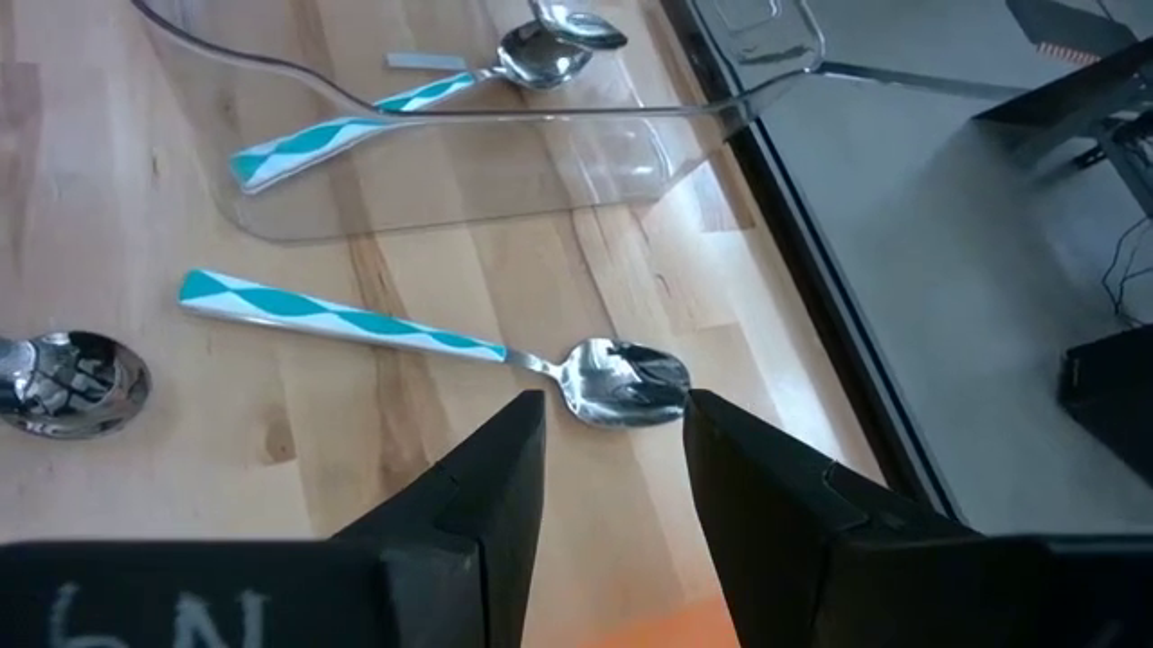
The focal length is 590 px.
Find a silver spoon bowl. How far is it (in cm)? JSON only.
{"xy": [74, 377], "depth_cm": 16.9}
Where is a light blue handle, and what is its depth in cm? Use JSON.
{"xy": [218, 296], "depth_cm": 20.8}
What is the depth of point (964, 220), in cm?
209.3
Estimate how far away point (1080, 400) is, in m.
1.823
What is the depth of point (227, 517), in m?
0.192
